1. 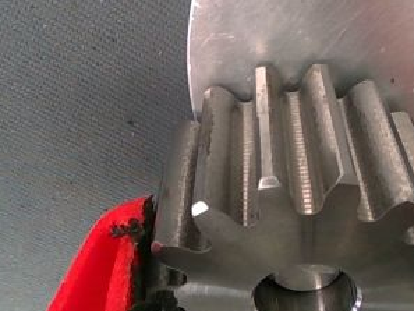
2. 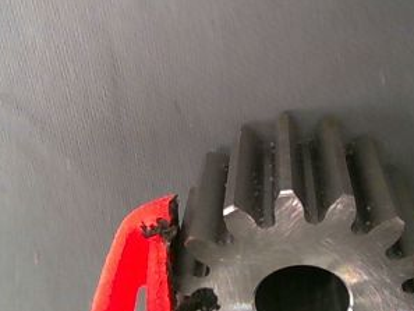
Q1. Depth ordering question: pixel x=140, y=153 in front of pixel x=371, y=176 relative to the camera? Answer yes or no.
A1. no

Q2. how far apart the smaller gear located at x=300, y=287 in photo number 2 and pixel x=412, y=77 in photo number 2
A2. approximately 4.3 cm

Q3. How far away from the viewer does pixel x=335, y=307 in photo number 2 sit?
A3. approximately 8.9 cm

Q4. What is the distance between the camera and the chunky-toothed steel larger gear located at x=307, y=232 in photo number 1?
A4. approximately 7.5 cm

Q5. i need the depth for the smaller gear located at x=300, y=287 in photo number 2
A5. approximately 9.3 cm

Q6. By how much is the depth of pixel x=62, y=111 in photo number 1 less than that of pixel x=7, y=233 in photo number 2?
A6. 2.0 cm

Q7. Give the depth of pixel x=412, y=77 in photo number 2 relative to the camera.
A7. approximately 9.9 cm

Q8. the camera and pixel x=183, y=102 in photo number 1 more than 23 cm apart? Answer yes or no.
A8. no

